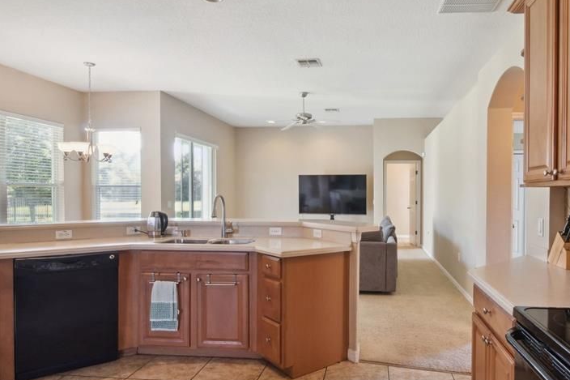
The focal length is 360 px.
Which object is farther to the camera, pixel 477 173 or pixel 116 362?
pixel 477 173

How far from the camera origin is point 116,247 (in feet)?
9.67

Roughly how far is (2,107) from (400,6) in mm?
5060

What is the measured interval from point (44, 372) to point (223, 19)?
3.09 metres

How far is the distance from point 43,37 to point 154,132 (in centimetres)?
207

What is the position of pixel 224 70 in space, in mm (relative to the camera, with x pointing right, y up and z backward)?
(-736, 1531, -4860)

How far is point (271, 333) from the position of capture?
2.61m

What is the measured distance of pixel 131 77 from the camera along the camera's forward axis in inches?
210

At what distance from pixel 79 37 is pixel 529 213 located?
4461 mm

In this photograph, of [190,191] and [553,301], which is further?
[190,191]

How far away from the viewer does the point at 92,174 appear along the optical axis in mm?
6280

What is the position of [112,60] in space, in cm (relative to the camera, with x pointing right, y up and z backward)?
(-200, 153, -467)

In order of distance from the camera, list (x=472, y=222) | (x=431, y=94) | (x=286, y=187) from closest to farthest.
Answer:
(x=472, y=222), (x=431, y=94), (x=286, y=187)

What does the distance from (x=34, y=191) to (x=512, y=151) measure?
620 centimetres

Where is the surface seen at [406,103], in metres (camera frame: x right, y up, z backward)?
(2.16, 1.53, -6.14)

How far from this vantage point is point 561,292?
4.41ft

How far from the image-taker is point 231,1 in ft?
9.98

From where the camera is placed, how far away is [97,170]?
629 cm

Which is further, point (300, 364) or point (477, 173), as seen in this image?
point (477, 173)

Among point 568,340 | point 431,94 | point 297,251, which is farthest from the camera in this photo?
point 431,94

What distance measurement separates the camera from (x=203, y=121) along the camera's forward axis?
24.9 feet

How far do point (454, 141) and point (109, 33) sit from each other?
440 centimetres

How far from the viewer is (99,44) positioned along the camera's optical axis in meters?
4.20
